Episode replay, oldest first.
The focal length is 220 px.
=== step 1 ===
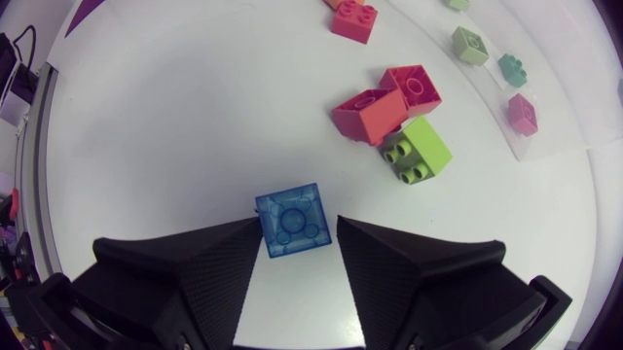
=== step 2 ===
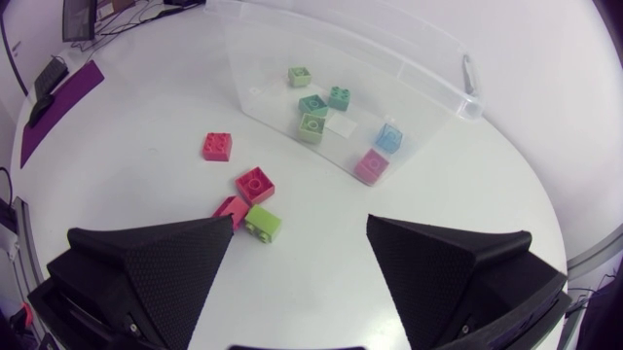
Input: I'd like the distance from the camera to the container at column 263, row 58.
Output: 20.8 centimetres
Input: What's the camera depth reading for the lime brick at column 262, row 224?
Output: 20.2 centimetres
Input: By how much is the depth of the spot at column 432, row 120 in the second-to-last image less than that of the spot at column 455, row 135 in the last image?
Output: 21.8 centimetres
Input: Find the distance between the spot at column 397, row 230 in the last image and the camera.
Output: 7.6 centimetres
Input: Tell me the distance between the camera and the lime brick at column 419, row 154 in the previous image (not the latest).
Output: 10.6 centimetres
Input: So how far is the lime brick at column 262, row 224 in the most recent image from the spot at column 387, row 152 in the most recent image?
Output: 14.2 centimetres
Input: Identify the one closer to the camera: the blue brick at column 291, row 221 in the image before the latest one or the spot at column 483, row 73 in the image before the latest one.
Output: The blue brick at column 291, row 221 in the image before the latest one
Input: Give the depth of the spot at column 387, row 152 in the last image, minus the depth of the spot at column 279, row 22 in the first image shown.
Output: 4.6 centimetres
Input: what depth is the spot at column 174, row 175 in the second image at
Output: 24.9 centimetres
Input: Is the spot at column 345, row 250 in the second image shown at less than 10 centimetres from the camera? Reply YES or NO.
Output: NO
